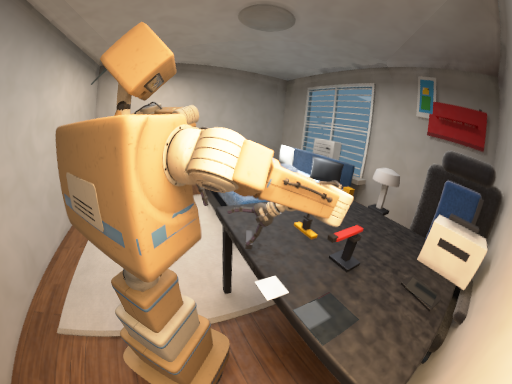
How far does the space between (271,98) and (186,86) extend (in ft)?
6.76

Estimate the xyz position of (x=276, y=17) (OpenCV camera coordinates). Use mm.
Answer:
(218, -1860, 1452)

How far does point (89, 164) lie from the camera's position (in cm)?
25.3

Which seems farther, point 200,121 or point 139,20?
point 200,121

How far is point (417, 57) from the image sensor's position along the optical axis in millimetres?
1384

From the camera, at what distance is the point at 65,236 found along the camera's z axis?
1.59 m

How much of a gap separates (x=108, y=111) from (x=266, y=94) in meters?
3.61

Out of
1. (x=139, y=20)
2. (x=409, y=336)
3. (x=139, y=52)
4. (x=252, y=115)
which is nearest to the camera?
(x=139, y=52)

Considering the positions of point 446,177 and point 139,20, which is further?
point 139,20

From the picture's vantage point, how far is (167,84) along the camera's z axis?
3.24 m

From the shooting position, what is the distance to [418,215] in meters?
1.03

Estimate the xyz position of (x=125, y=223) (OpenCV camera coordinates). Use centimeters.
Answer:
(-20.4, 4.9, 25.2)

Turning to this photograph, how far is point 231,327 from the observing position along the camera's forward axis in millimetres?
1136

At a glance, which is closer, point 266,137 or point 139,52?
point 139,52

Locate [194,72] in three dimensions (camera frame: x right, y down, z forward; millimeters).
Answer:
(-1298, -2523, 3389)

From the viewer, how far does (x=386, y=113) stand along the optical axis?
2.29m

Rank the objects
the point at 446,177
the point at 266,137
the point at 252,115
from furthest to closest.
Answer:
the point at 266,137 > the point at 252,115 > the point at 446,177

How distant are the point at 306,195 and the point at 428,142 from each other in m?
2.68

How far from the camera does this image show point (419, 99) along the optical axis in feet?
5.64

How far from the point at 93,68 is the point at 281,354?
15.655 feet

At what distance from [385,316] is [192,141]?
2.563 feet

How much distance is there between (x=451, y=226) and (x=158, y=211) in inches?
48.81

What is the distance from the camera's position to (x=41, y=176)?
1157 mm
